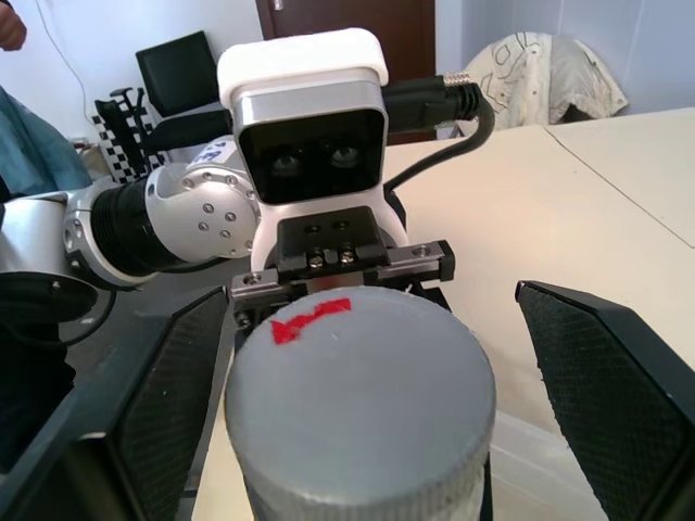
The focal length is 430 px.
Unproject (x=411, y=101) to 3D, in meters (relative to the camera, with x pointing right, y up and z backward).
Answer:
(0.021, 0.049, -0.132)

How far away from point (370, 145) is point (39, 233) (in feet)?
0.704

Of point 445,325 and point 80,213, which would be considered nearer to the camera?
point 445,325

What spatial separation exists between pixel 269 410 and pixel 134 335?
2.5 cm

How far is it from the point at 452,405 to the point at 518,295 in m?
0.045

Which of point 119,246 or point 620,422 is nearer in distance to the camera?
point 620,422

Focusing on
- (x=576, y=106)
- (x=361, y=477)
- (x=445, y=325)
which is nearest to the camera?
(x=361, y=477)

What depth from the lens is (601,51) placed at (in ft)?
3.478

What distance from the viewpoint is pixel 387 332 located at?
0.082 metres

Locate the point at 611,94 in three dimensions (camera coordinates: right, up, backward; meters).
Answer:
(0.632, 0.387, -1.007)

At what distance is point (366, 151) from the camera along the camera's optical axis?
0.428 ft

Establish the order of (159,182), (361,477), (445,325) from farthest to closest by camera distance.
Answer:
(159,182)
(445,325)
(361,477)

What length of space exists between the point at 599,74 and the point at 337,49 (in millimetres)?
1180

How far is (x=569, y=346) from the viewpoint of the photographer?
81mm

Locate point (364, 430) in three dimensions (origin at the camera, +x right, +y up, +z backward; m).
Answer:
(0.003, -0.027, -0.066)

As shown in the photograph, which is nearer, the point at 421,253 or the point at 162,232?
the point at 421,253

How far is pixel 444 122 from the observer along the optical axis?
138 millimetres

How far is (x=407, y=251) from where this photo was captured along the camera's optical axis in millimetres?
149

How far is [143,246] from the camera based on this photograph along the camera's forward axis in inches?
9.52

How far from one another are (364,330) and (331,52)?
0.257 ft

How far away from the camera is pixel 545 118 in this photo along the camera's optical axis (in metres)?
1.096

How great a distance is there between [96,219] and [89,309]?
0.069 m

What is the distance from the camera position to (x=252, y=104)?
113 mm
